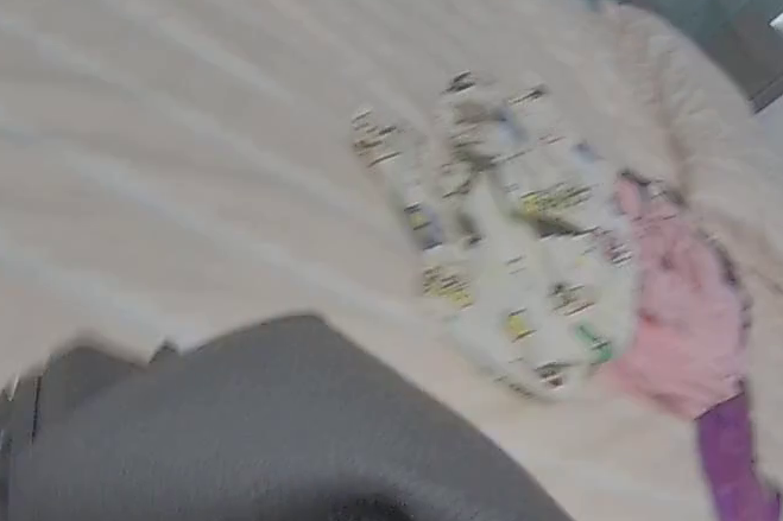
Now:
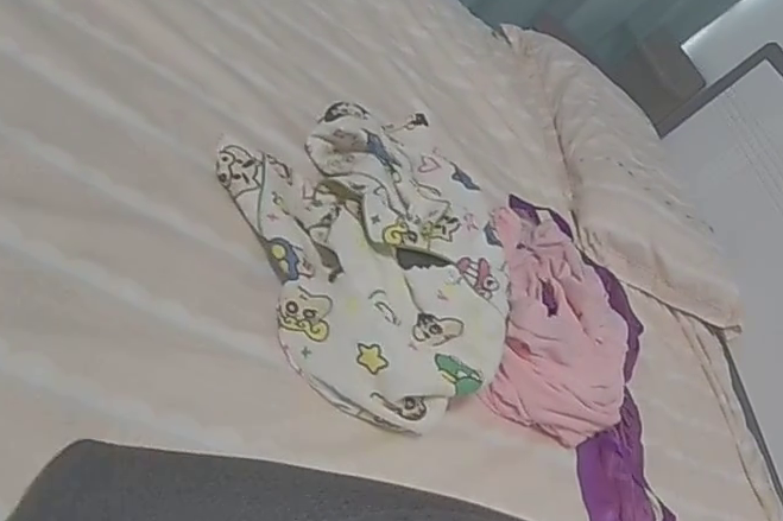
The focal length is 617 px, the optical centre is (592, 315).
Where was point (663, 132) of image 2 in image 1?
[758, 108]
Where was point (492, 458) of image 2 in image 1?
[617, 429]
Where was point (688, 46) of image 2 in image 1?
[780, 21]
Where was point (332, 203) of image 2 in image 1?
[467, 171]
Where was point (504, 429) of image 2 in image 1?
[630, 399]
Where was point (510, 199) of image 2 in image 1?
[623, 173]
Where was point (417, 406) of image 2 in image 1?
[557, 373]
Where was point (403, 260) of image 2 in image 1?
[540, 228]
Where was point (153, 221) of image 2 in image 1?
[297, 186]
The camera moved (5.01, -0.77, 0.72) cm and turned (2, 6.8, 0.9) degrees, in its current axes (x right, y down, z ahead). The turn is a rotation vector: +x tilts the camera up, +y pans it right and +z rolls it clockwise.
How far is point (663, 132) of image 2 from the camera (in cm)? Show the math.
Same point in image 1: (758, 108)
Lens distortion: too large to triangulate
Depth ≈ 151.8 cm
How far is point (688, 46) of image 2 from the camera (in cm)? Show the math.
Same point in image 1: (780, 21)
Lens distortion: too large to triangulate
Depth ≈ 172.7 cm
